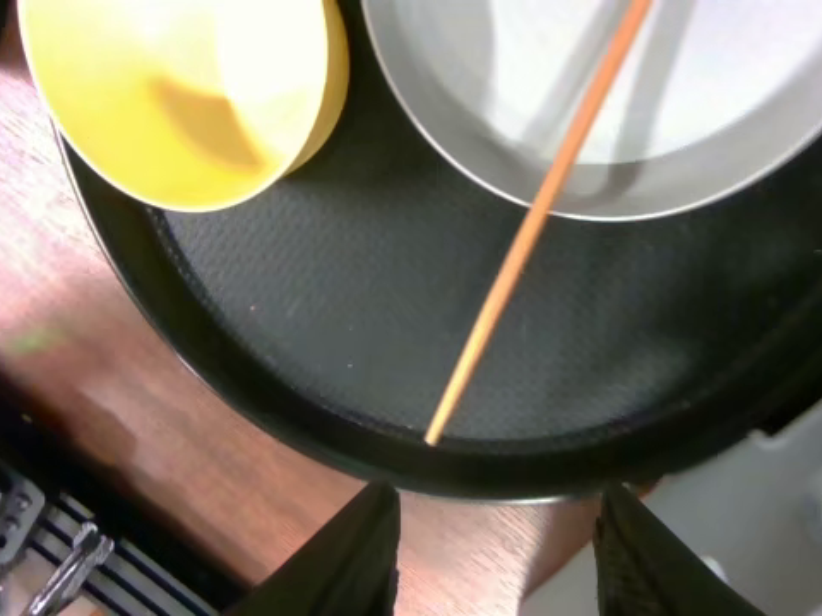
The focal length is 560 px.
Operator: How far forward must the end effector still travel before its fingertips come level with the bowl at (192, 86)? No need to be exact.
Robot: 19 centimetres in the pointing direction.
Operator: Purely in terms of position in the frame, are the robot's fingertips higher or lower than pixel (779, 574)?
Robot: The robot's fingertips are higher in the frame.
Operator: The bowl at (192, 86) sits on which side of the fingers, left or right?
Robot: Pretty sure it's left.
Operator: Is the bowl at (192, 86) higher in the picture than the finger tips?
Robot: Yes.
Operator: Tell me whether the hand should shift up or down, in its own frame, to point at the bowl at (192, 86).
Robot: Move up.
